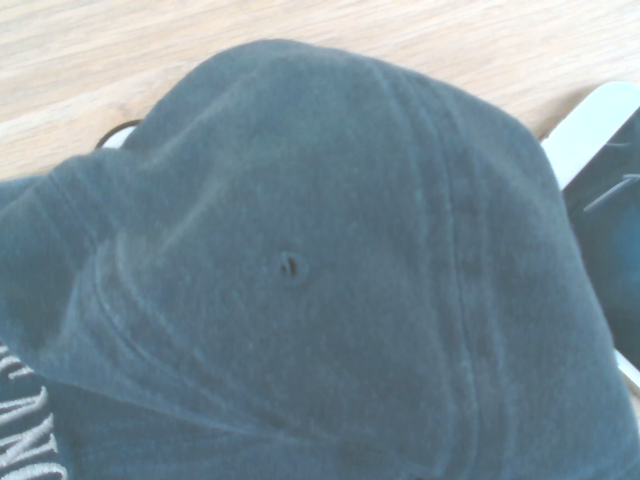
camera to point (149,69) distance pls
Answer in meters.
Maybe 0.181 m.
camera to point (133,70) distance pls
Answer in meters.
Maybe 0.181 m.
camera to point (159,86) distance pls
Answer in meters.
Maybe 0.180 m.
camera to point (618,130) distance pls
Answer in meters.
Maybe 0.176 m.
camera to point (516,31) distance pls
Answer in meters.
Maybe 0.183 m.
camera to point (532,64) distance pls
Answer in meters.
Maybe 0.183 m.
